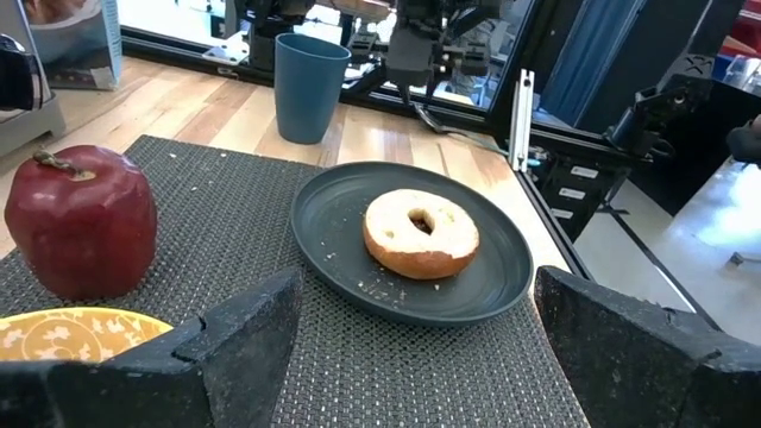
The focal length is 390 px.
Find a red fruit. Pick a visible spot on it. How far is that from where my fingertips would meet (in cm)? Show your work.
Where the fingertips would meet: pixel (420, 285), depth ≈ 11.0 cm
Red fruit: pixel (80, 208), depth ≈ 17.9 cm
Ahead = object depth - fingertip depth = 17.9 - 11.0 = 6.9 cm
Right of the fingertips ≈ -15.3 cm
Down from the fingertips ≈ -2.3 cm
Straight-line distance = √(ahead² + right² + down²) = √(6.9² + (-15.3)² + (-2.3)²) = 16.9 cm
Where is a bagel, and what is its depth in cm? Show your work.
Position in the image: (426, 255)
Edges: (365, 217), (474, 253)
Apparent span = √((474 - 365)² + (253 - 217)²) = 115 px
Actual span ≈ 8.9 cm
Depth = focal length × actual span / apparent span = 390 × 8.9 / 115 = 30.2 cm
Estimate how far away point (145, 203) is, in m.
0.209
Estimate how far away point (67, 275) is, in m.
0.192
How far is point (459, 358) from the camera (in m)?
0.248
